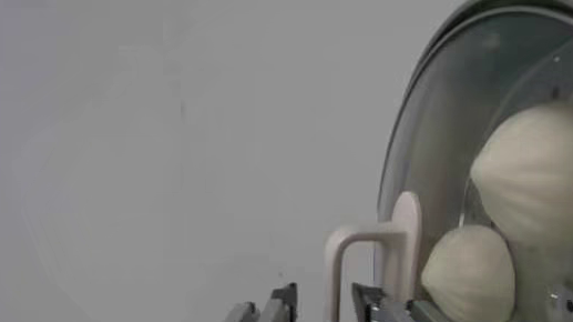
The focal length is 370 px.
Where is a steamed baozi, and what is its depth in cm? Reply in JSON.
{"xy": [546, 188], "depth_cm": 16.9}
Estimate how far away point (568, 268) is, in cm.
20.3
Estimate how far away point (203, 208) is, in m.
0.51
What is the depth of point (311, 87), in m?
0.48
